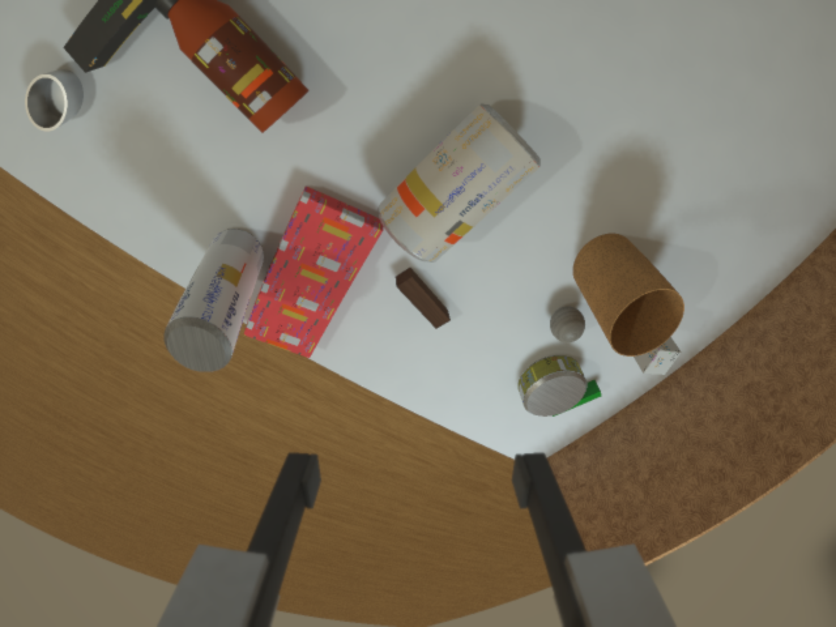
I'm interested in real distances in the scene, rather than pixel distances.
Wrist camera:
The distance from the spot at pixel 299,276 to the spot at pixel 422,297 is 0.118 m.
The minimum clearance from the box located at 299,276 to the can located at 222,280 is 0.007 m.
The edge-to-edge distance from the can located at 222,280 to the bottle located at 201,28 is 0.101 m.
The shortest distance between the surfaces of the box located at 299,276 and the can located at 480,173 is 0.013 m.
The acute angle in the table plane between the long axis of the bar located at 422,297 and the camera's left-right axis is 55°.
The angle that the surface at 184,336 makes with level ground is 0°.
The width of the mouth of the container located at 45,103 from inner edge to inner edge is 0.045 m.
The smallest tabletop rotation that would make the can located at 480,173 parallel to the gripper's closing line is 47°.
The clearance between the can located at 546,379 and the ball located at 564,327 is 0.044 m.
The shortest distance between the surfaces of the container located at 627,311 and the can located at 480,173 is 0.122 m.
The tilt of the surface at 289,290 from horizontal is 0°.
